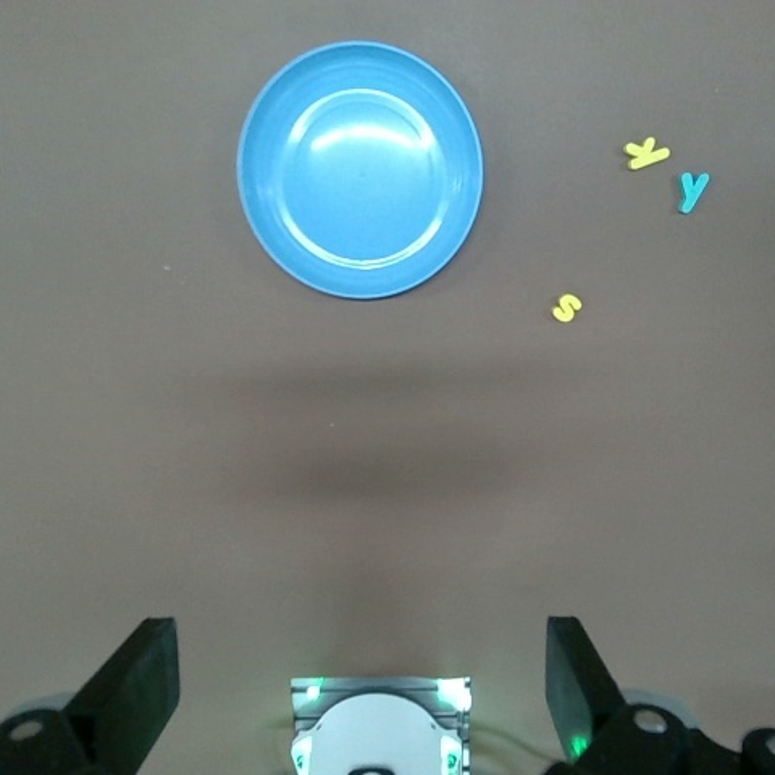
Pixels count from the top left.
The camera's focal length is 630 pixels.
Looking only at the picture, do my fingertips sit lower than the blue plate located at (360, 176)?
yes

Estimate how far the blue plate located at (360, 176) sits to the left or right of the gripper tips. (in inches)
left 1 inch

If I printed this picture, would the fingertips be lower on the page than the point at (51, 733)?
no

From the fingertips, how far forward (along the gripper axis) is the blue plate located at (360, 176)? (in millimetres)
375 millimetres

